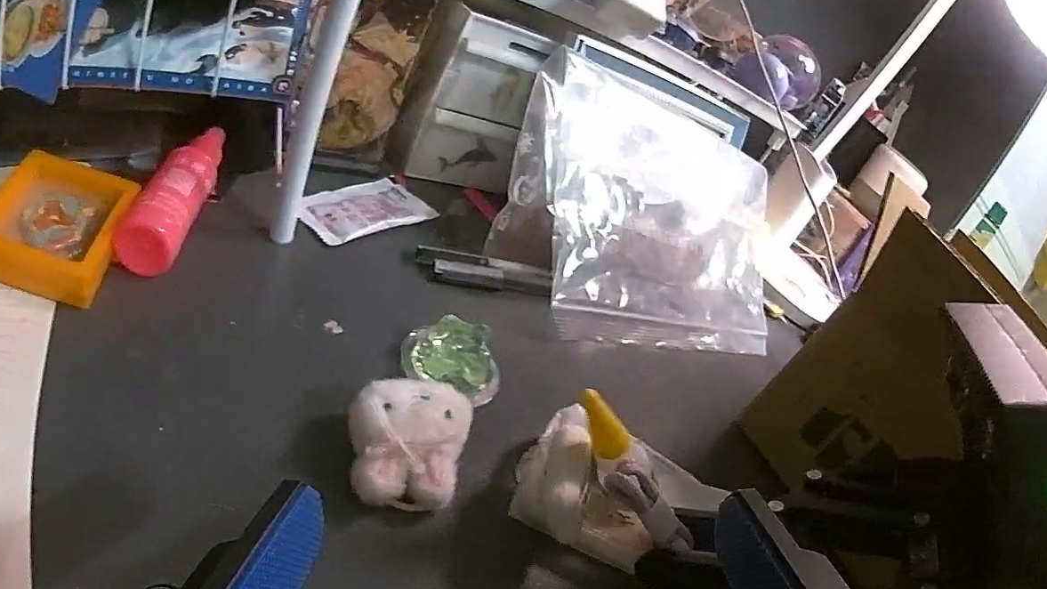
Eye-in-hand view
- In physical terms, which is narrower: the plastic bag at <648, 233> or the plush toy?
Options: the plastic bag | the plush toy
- the plush toy
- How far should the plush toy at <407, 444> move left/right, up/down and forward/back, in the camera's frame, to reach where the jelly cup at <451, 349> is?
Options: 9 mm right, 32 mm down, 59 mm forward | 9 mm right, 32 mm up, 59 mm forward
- 9 mm right, 32 mm up, 59 mm forward
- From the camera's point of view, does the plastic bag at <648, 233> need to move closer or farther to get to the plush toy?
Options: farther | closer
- closer
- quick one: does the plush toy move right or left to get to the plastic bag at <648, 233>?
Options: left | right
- right
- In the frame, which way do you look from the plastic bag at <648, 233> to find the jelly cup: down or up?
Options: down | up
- down
